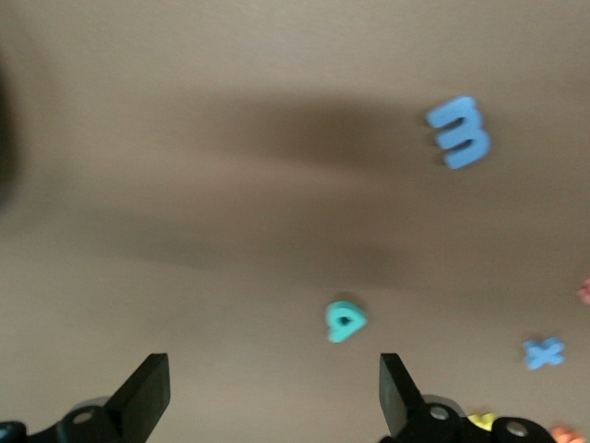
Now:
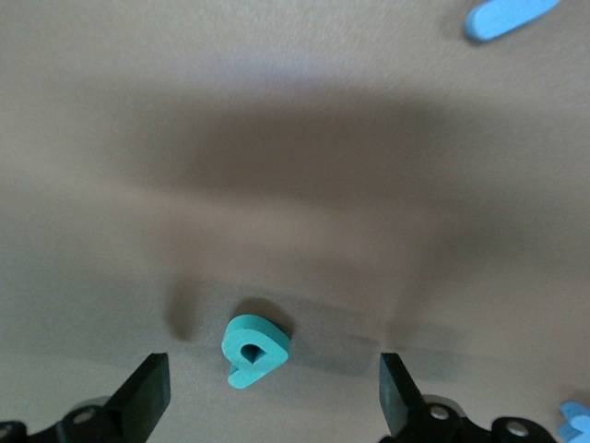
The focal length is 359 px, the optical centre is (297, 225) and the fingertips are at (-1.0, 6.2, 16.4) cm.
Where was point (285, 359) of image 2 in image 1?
[365, 323]
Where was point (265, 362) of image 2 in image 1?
[352, 326]
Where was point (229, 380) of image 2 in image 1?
[329, 337]
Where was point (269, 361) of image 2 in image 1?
[355, 325]
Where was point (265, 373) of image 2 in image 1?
[352, 333]
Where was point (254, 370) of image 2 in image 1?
[345, 331]
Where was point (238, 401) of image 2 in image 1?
[333, 350]
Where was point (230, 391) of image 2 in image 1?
[327, 344]
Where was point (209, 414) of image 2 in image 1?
[314, 361]
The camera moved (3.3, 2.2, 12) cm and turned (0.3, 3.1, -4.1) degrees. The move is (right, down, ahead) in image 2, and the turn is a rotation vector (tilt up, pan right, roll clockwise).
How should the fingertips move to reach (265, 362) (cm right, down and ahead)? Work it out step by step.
Same point in image 1: (352, 326)
Lens distortion: small
Corrected for the turn = (352, 326) rotated by (-0.3, -3.1, 4.1) degrees = (325, 330)
Parallax in x = 325 − 265 = 60 px
Pixels from centre = 325 − 297 = 28 px
Depth = (focal length × move right − pixels from centre × move ahead) / parallax = (359 × 3.3 − 28 × 12) / 60 = (1184.7 − 336) / 60 = 848.7 / 60 = 14.1 cm
Right of the camera = (x − centre x) × depth / focal length = (265 − 297) × 14.1 / 359 = -1.3 cm
Down from the camera = (y − centre y) × depth / focal length = (362 − 225) × 14.1 / 359 = 5.4 cm
Offset = (right, down, depth) − fingertips = (-1.3, 5.4, 14.1) − (-1.0, 6.2, 16.4) = (-0.3, -0.8, -2.3) cm
If I closed now, would that point be between the fingertips? maybe
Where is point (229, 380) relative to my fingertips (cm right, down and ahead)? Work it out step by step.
Same point in image 1: (329, 337)
Lens distortion: small
Corrected for the turn = (329, 337) rotated by (-0.3, -3.1, 4.1) degrees = (301, 340)
Parallax in x = 301 − 229 = 72 px
Pixels from centre = 301 − 297 = 4 px
Depth = (focal length × move right − pixels from centre × move ahead) / parallax = (359 × 3.3 − 4 × 12) / 72 = (1184.7 − 48) / 72 = 1136.7 / 72 = 15.8 cm
Right of the camera = (x − centre x) × depth / focal length = (229 − 297) × 15.8 / 359 = -3.0 cm
Down from the camera = (y − centre y) × depth / focal length = (380 − 225) × 15.8 / 359 = 6.8 cm
Offset = (right, down, depth) − fingertips = (-3.0, 6.8, 15.8) − (-1.0, 6.2, 16.4) = (-2.0, 0.6, -0.6) cm
If I closed now, would that point be between the fingertips? maybe
